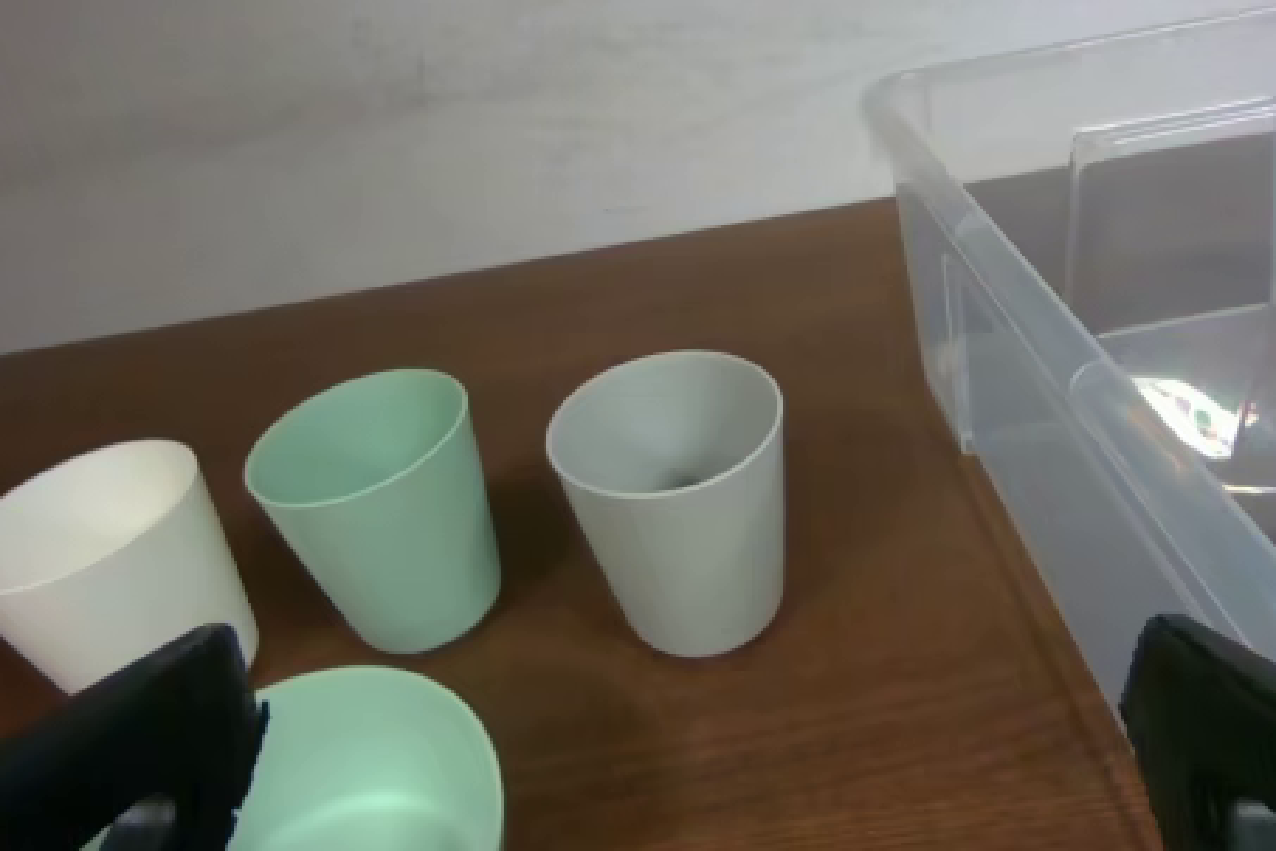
Is it true that the green cup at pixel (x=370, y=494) is anywhere but the left half of the image?
=> No.
Sweeping your eyes across from the right edge, would the green cup be seen before or after the midpoint?
=> After.
If you cut the picture in two and binned the half without the part of the container at pixel (x=1252, y=207), which half, left or right, did you bin?
=> Left.
